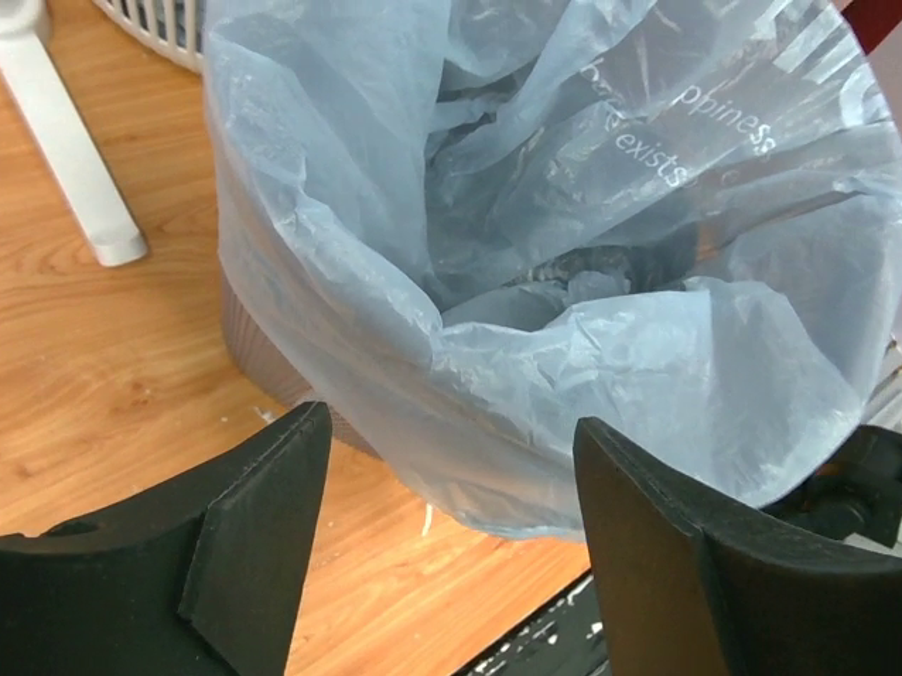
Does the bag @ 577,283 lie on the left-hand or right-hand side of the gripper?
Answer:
Easy: right.
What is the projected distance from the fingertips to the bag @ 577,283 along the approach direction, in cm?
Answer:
Approximately 15.7 centimeters.
